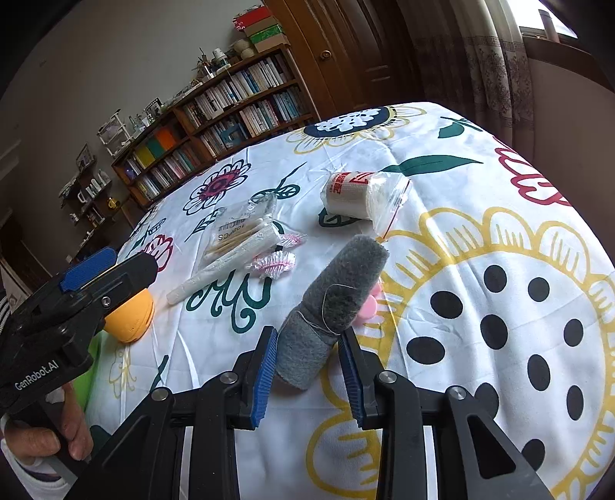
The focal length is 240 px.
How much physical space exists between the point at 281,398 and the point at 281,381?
0.035 feet

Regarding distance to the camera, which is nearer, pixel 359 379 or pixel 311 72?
pixel 359 379

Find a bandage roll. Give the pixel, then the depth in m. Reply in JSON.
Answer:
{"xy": [354, 192], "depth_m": 0.163}

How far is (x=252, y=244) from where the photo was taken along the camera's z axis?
0.188 metres

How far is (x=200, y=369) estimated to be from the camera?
0.506 ft

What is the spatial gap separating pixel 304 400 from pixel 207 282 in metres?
0.139

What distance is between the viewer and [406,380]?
0.234 feet

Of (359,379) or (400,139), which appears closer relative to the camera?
(359,379)

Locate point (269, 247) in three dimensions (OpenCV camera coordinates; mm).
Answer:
(-33, -19, 190)

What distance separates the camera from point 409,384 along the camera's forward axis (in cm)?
6.9

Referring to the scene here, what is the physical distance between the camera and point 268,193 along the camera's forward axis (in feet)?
0.900

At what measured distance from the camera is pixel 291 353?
0.112 m

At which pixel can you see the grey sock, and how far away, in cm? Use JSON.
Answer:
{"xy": [331, 308], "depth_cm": 10.8}

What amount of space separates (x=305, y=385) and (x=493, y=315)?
112mm

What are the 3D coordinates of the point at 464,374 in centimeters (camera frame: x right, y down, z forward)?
(7.8, 5.2, 9.2)

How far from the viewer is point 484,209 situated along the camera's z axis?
0.471ft

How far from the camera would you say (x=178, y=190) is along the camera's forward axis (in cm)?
50.4

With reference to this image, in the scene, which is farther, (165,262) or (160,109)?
(160,109)

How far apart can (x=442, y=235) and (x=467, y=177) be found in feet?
0.279
